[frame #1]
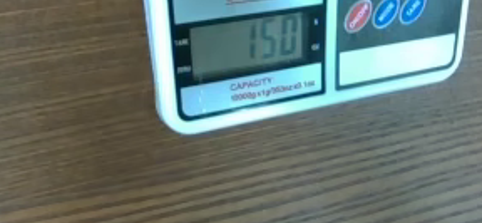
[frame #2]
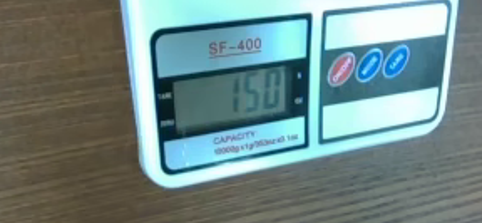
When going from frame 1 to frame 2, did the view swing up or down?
up

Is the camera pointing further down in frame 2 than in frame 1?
no

